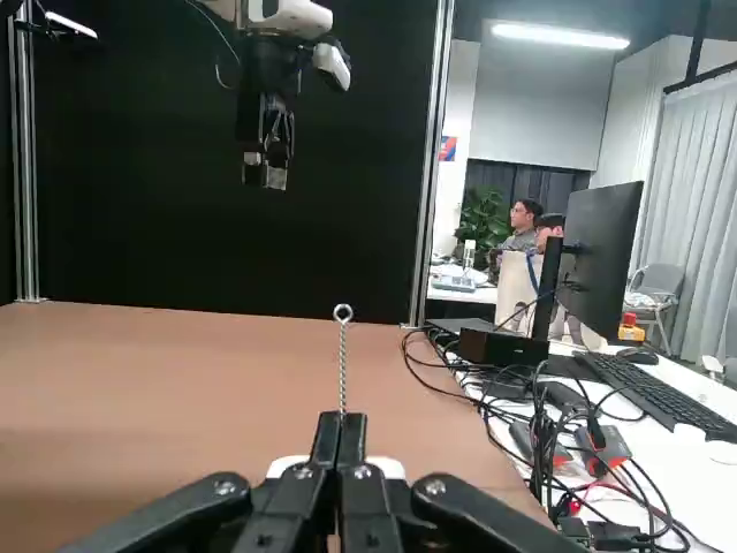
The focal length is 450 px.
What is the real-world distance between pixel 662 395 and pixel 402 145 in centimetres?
89.1

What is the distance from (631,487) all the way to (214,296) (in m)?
1.135

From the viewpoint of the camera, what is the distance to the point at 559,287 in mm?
1173

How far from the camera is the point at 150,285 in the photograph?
1332mm

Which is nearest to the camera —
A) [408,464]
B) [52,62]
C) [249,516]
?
[249,516]

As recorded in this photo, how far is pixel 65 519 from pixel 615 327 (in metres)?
0.928

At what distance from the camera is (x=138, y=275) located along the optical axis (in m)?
1.326

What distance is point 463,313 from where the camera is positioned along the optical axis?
80.71 inches

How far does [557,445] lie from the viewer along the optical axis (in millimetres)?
675

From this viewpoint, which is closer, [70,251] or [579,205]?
[579,205]

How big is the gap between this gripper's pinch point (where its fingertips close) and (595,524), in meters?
0.509

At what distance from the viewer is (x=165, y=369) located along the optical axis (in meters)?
0.881

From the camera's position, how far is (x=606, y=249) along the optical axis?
37.55 inches

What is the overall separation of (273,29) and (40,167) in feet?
3.679

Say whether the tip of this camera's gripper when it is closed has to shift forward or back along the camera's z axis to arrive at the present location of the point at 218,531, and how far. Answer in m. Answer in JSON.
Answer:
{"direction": "back", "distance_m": 0.060}

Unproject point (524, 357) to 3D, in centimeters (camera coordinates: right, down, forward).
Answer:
(35.2, 18.1, 101.4)

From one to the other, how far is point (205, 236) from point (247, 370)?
0.560 meters

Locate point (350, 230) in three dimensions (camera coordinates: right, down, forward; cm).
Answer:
(-5.8, -14.1, 132.9)

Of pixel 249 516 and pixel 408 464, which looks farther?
pixel 408 464

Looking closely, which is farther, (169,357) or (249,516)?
(169,357)

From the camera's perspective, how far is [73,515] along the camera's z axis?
1.535 feet

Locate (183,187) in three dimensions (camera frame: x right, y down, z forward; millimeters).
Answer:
(-541, -265, 1290)

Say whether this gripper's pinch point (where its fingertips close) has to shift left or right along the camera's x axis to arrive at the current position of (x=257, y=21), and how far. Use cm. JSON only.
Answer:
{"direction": "left", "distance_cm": 11.6}

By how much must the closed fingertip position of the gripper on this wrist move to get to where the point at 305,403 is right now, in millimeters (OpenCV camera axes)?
(-105, 166, 629)

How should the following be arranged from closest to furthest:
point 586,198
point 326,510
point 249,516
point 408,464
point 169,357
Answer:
point 249,516, point 326,510, point 408,464, point 169,357, point 586,198

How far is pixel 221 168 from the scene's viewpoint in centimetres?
128.4

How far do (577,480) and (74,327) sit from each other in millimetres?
1126
